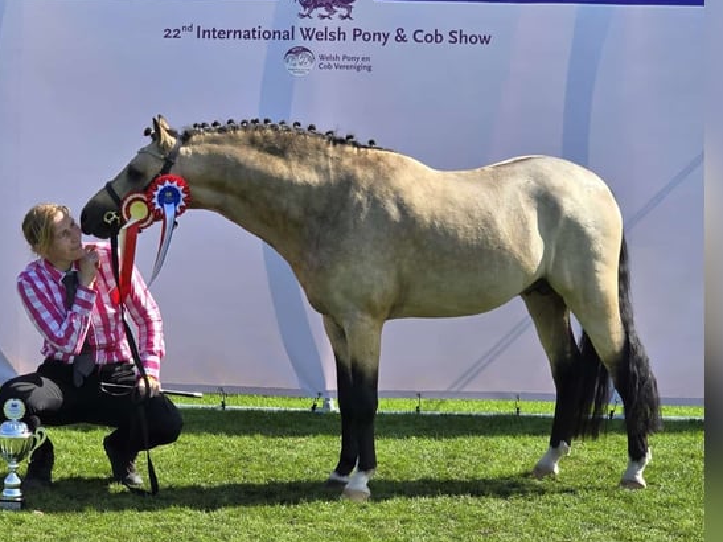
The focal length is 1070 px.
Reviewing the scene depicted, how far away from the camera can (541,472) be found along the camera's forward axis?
5.48 m

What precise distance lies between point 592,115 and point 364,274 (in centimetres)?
242

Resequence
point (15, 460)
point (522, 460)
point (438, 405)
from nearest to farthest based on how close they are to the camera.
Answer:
point (15, 460) → point (522, 460) → point (438, 405)

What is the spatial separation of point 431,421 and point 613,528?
7.62ft

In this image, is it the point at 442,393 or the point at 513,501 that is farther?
the point at 442,393

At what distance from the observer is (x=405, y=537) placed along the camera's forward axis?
4391 mm

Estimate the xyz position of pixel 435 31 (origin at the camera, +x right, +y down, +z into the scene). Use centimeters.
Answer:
(45, -147, 655)

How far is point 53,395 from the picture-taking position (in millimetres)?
4826

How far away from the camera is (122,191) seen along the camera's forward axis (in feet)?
16.0

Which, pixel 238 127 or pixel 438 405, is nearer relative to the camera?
pixel 238 127

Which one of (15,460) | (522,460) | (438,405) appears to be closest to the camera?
(15,460)

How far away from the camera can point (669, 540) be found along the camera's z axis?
4430mm

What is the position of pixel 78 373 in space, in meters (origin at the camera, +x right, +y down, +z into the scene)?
(-1.32, 0.48, 4.93)

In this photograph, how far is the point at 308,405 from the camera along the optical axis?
7047mm

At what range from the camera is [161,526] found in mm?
4488

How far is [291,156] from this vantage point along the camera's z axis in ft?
16.4

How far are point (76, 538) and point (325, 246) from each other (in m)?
1.69

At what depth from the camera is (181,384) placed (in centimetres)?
673

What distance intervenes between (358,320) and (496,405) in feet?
9.36

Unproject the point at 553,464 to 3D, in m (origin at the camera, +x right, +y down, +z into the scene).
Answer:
(0.98, 0.99, 5.50)

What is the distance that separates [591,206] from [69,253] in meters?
2.50

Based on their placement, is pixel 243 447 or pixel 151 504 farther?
pixel 243 447

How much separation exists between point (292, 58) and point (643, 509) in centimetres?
337
